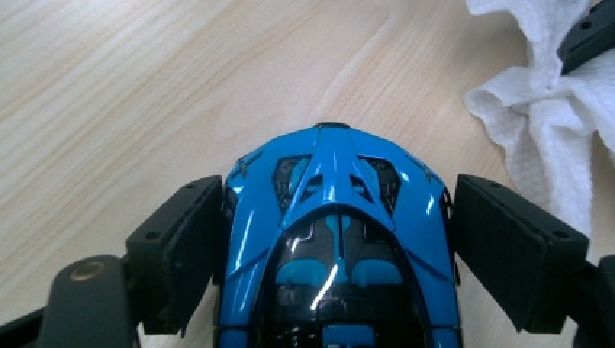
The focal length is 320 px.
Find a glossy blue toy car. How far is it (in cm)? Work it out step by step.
Position in the image: (338, 279)
Opposite edges: (231, 236), (446, 234)
Size in the image = √((446 - 231)² + (236 - 234)²) = 215 px
Physical size ≈ 5.4 cm
Depth = focal length · physical size / size in the image = 320 · 5.4 / 215 = 8.0 cm
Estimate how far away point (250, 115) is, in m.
0.12
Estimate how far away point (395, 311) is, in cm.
7.2
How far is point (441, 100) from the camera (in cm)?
13.2
